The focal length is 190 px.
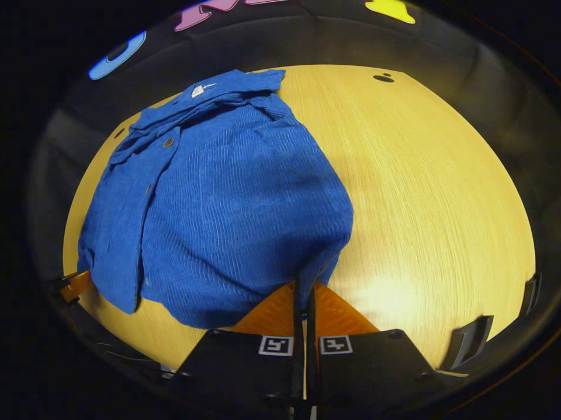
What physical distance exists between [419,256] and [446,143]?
8.31 inches

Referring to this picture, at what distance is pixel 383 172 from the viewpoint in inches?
6.82

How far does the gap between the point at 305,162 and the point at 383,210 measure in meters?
0.09

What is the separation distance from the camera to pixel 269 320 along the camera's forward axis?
0.289 feet

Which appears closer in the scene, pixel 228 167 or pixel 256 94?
pixel 228 167

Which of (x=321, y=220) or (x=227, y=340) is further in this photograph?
(x=321, y=220)

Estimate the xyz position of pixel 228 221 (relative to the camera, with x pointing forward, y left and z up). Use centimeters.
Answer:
(16.3, 4.7, -1.2)

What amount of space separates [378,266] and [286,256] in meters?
0.08

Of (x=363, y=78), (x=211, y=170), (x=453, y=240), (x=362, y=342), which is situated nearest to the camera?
(x=362, y=342)

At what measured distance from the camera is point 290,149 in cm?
19.2

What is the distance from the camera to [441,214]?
13.9 cm

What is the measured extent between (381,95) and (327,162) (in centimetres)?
26.0

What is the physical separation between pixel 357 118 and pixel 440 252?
22.5cm

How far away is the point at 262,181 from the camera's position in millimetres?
178

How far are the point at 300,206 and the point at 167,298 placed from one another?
160mm

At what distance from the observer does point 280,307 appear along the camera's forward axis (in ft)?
0.34

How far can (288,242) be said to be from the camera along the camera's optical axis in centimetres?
14.8

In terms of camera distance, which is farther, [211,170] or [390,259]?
[211,170]

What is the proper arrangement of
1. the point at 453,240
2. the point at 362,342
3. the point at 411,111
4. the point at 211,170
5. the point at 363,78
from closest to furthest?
1. the point at 362,342
2. the point at 453,240
3. the point at 211,170
4. the point at 411,111
5. the point at 363,78

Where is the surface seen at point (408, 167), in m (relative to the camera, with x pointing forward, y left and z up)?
(0.171, -0.144, 0.057)

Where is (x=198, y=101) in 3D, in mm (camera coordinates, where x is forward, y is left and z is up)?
(248, 146, 209)

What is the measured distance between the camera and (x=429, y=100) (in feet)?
0.81

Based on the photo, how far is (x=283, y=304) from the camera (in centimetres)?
10.6
